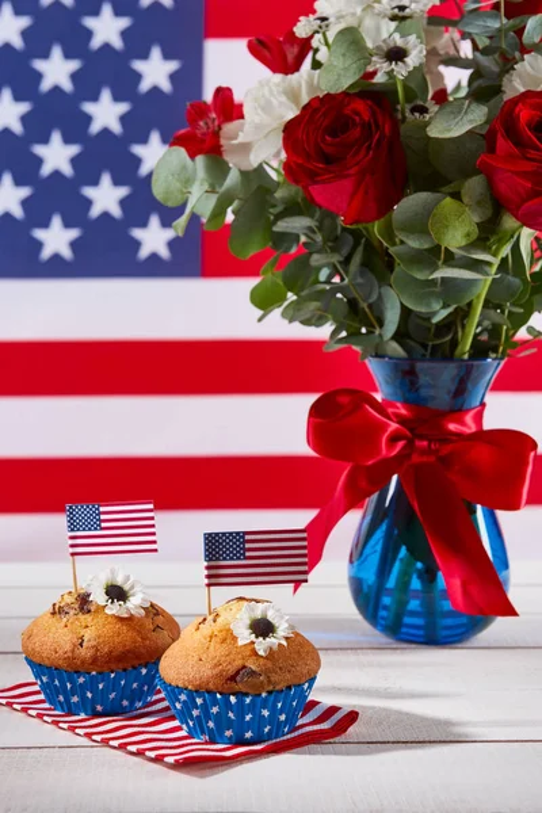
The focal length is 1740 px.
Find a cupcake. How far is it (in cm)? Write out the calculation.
Position in the image: (239, 674)
Opposite edges: (167, 699), (315, 648)
Span in the image = sqrt((315 - 167)^2 + (699 - 648)^2) = 157 px
Physical span: about 7.2 cm
Depth = focal length * physical span / span in the image = 1740 * 7.2 / 157 = 79.8 cm
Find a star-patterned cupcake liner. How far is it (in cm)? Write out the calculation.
Position in the image: (237, 713)
Opposite edges: (174, 713), (301, 712)
Span in the image = sqrt((301 - 174)^2 + (713 - 712)^2) = 127 px
Physical span: about 5.9 cm
Depth = focal length * physical span / span in the image = 1740 * 5.9 / 127 = 80.8 cm
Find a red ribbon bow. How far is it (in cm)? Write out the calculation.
Position in the image: (426, 481)
Opposite edges: (317, 400), (515, 611)
Span in the image = sqrt((515 - 317)^2 + (611 - 400)^2) = 289 px
Physical span: about 15.5 cm
Depth = focal length * physical span / span in the image = 1740 * 15.5 / 289 = 93.3 cm
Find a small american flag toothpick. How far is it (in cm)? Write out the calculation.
Position in the image: (255, 557)
Opposite edges: (205, 560), (306, 554)
Span in the image = sqrt((306 - 205)^2 + (560 - 554)^2) = 101 px
Physical span: about 4.9 cm
Depth = focal length * physical span / span in the image = 1740 * 4.9 / 101 = 84.4 cm
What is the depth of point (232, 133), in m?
0.935
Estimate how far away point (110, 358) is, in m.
1.239
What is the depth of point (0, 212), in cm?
121.9
